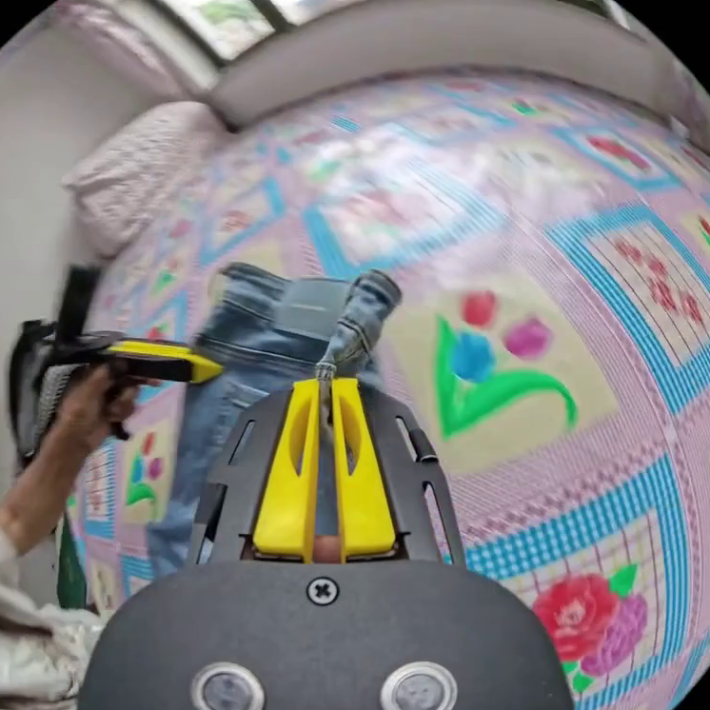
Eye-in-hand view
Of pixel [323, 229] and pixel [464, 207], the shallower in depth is pixel [464, 207].
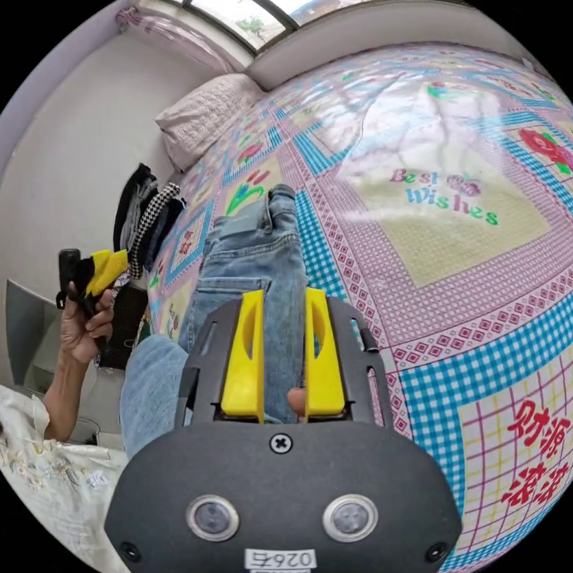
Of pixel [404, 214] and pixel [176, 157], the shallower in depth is pixel [404, 214].
